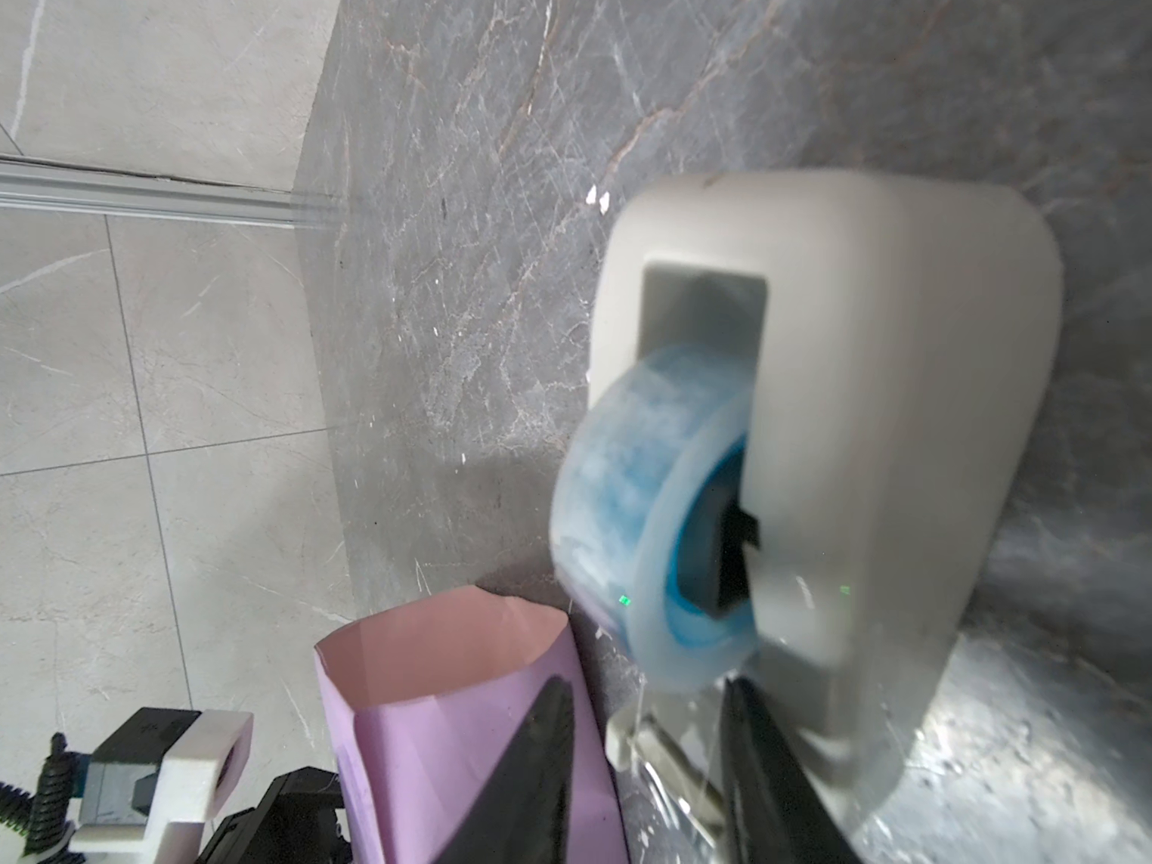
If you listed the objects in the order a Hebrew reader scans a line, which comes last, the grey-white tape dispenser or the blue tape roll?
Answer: the blue tape roll
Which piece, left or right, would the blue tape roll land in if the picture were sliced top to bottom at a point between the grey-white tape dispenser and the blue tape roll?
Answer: left
